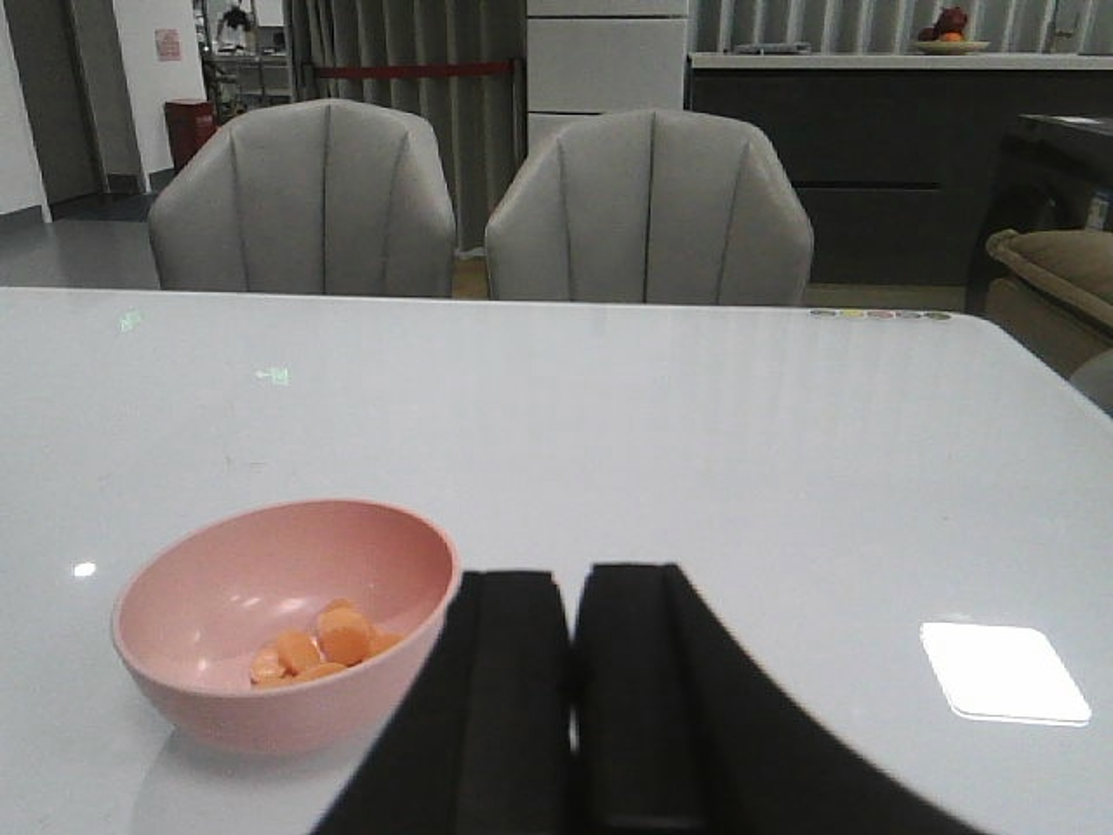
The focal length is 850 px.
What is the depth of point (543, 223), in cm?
128.5
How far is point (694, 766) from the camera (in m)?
0.083
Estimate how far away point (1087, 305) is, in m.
1.319
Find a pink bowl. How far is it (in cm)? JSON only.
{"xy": [249, 578], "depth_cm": 39.7}
